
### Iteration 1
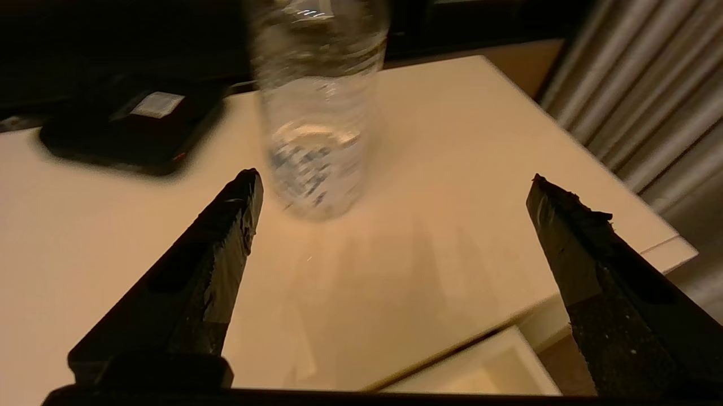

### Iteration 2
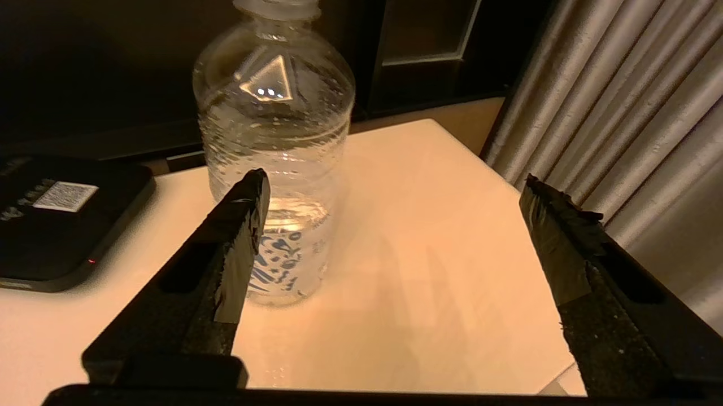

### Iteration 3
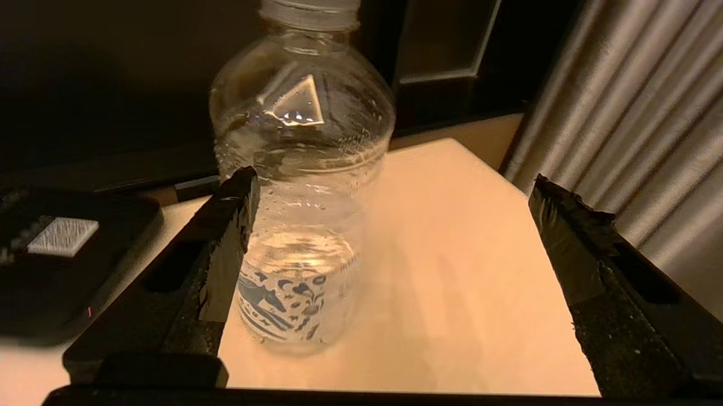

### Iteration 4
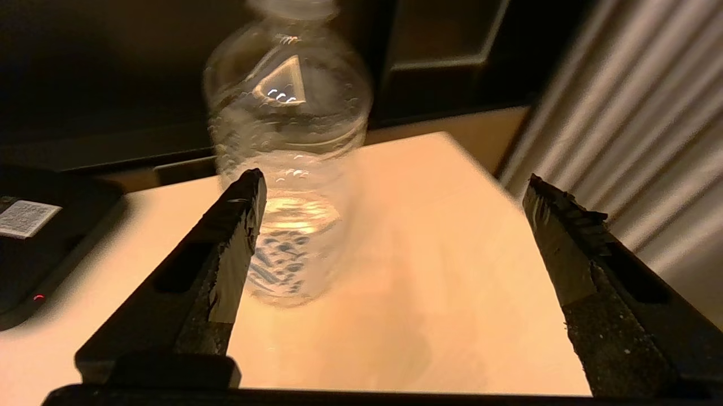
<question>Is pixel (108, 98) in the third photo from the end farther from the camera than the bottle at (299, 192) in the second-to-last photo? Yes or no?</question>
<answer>yes</answer>
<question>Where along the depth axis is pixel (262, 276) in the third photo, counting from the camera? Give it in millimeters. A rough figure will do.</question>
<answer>153</answer>
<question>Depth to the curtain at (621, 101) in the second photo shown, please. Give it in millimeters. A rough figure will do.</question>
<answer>571</answer>
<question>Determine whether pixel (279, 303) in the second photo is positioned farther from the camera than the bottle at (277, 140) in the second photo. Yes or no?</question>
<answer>yes</answer>
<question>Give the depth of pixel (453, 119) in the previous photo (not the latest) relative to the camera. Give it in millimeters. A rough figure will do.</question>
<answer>614</answer>
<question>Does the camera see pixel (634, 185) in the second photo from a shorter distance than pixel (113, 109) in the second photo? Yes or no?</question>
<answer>no</answer>
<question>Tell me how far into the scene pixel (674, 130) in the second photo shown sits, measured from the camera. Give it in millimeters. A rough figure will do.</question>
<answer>494</answer>
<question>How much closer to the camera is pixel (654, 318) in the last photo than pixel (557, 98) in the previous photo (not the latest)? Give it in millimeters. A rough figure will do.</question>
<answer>583</answer>
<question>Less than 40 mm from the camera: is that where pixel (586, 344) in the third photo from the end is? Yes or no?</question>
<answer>no</answer>
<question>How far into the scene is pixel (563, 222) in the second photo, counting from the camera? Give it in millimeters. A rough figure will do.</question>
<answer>103</answer>
